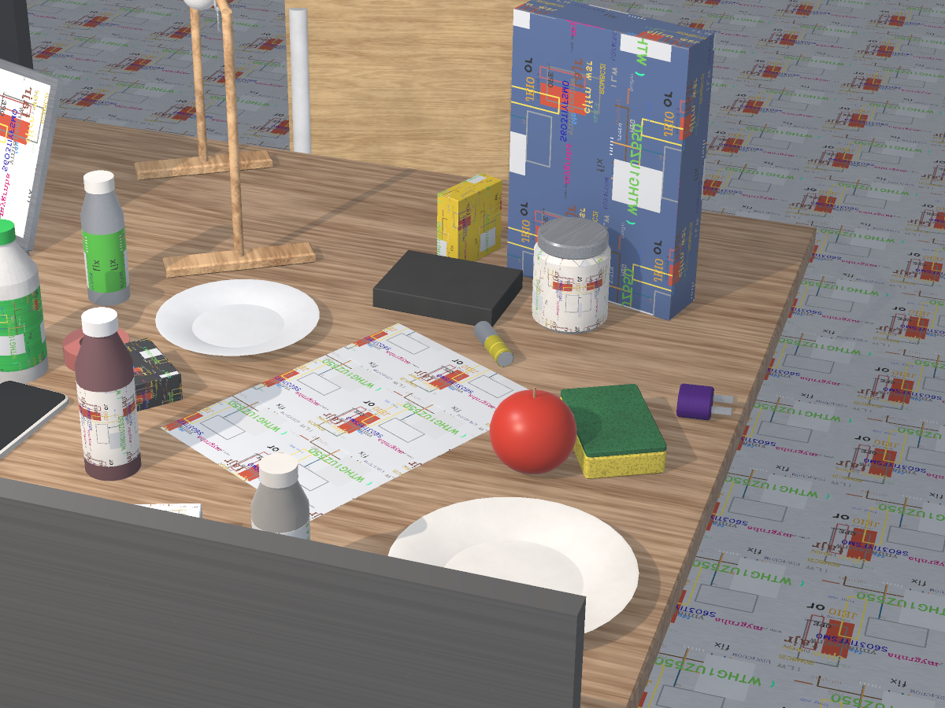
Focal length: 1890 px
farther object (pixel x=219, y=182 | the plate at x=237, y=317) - Pixel x=219, y=182.
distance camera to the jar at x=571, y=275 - 1.86 m.
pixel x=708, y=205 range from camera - 4.26 m.
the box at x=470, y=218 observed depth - 2.01 m.
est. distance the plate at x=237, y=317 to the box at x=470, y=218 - 0.28 m.
